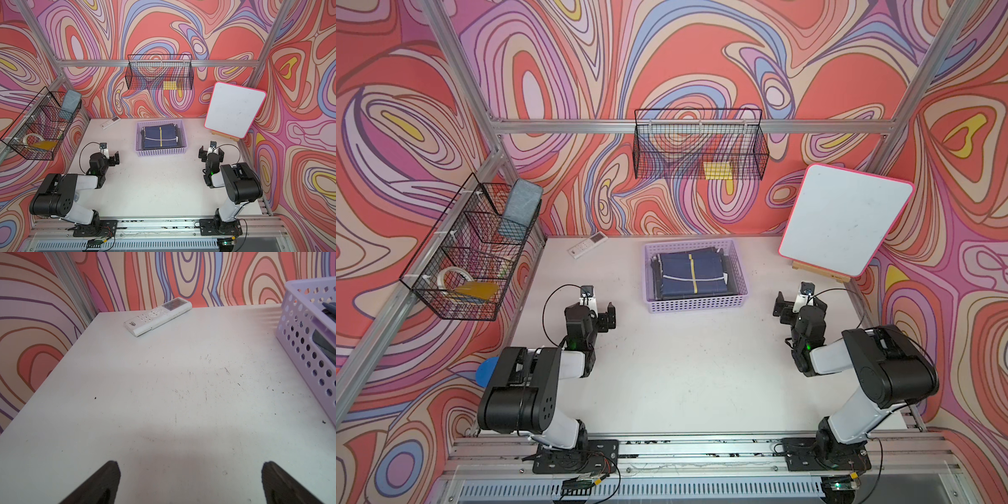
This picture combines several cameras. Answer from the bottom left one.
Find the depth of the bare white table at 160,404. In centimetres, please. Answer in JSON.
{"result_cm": 21.3}

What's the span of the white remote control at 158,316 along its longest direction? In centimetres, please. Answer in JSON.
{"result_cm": 15.6}

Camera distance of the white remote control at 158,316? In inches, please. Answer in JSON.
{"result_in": 13.1}

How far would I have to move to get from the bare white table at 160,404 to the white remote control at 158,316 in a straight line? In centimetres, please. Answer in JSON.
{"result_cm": 20.8}

